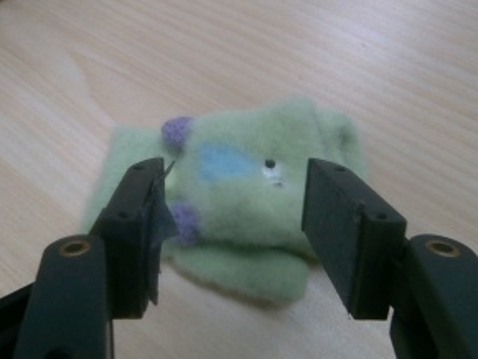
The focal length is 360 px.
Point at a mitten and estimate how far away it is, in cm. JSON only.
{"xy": [241, 185], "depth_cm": 13.6}
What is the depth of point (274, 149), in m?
0.15
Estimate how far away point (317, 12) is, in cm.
22.2
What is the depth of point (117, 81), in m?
0.20
